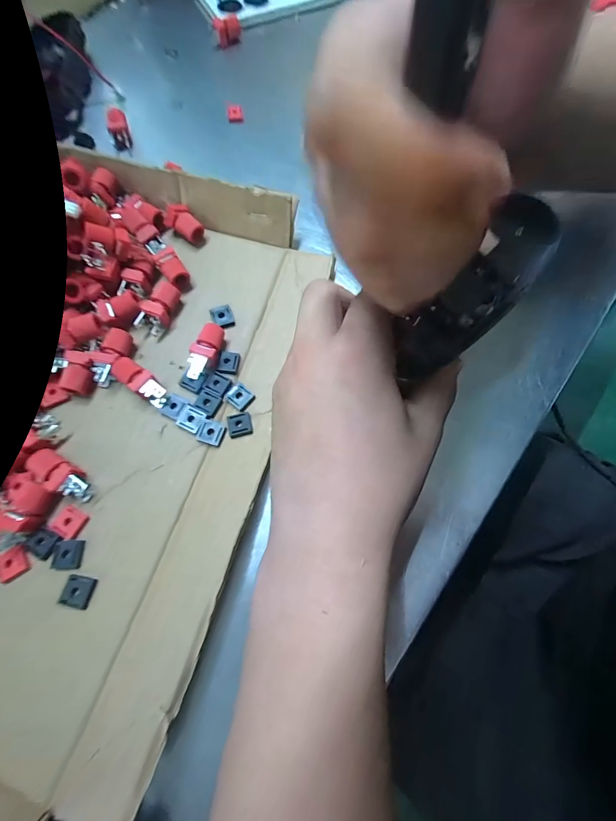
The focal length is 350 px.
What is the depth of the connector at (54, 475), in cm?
18.1
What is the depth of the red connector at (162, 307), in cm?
21.5
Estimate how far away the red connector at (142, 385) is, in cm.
20.0
